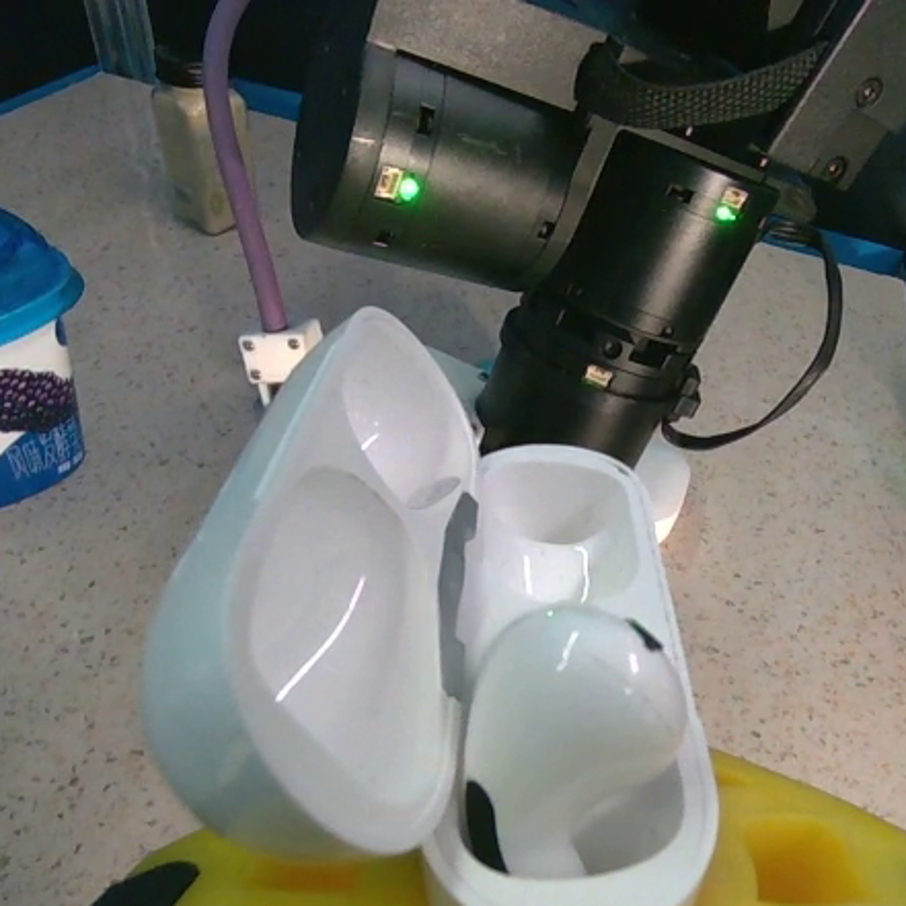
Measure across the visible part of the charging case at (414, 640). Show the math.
Physical size ≈ 4.2 cm
Endpoints: (208, 516), (716, 824)
Apparent size = sqrt((716 - 208)^2 + (824 - 516)^2) = 594 px
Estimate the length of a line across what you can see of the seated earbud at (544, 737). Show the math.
Physical size ≈ 1.5 cm
Endpoints: (469, 709), (652, 778)
Apparent size = sqrt((652 - 469)^2 + (778 - 709)^2) = 196 px
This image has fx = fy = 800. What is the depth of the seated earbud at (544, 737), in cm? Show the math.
Depth = focal length * physical size / apparent size = 800 * 1.5 / 196 = 6.1 cm
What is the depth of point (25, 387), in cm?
31.8
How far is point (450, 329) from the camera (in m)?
0.490
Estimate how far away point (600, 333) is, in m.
0.225
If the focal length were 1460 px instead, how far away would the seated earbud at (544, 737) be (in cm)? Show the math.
Depth = focal length * physical size / apparent size = 1460 * 1.5 / 196 = 11.2 cm
